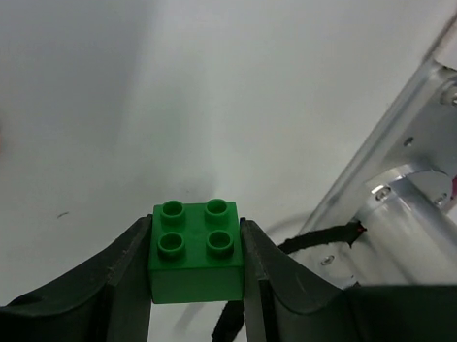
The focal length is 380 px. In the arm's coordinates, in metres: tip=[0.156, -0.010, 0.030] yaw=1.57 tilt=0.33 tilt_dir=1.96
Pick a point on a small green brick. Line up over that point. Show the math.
Small green brick: at (196, 265)
Where the gripper would land: (198, 226)
Offset right in the picture ≈ -0.007 m
Offset up in the picture ≈ 0.010 m (measured in the arm's xy plane; from this camera angle, the point appears below the landing spot)
Picture right, in the arm's axes = (cos(yaw), sin(yaw)) = (cos(1.57), sin(1.57)) = (0.001, 1.000)
Picture up, in the arm's axes = (-sin(yaw), cos(yaw)) = (-1.000, 0.001)
Move = offset right × picture right + offset up × picture up = -0.007 × (0.001, 1.000) + 0.010 × (-1.000, 0.001) = (-0.010, -0.007) m
Target = tip + move = (0.156, -0.010) + (-0.010, -0.007) = (0.146, -0.017) m
Length of the move = √((-0.010)² + (-0.007)²) = 0.012 m
Already lined up (within 0.02 m)? 0.012 < 0.02, so yes
